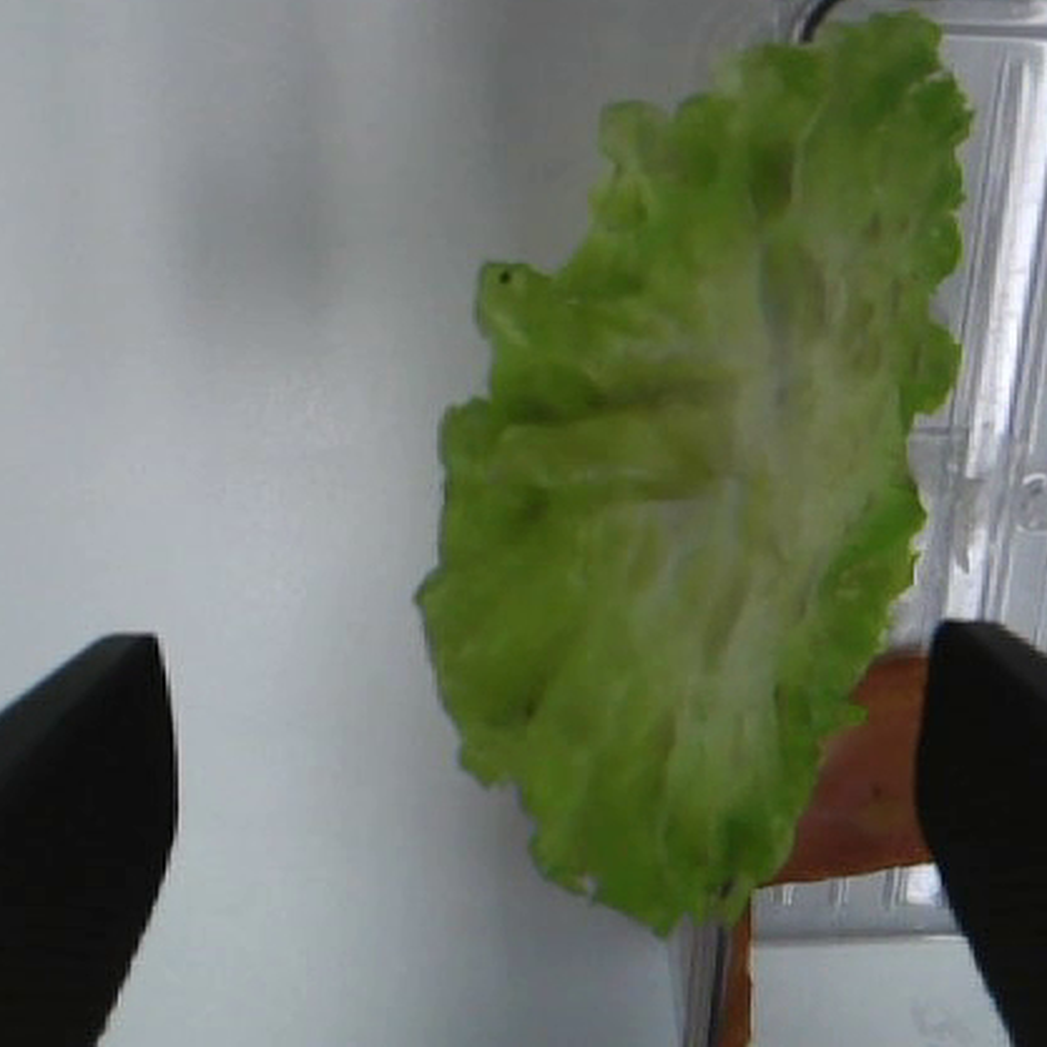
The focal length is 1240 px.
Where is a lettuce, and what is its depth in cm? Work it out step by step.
Location: (714, 473)
Opposite edges: (590, 895), (778, 42)
Apparent size = √((778 - 590)² + (895 - 42)²) = 873 px
True size ≈ 10.0 cm
Depth = focal length × true size / apparent size = 1240 × 10.0 / 873 = 14.2 cm
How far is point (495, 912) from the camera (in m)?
0.24
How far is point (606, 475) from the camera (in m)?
0.14
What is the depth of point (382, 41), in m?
0.19
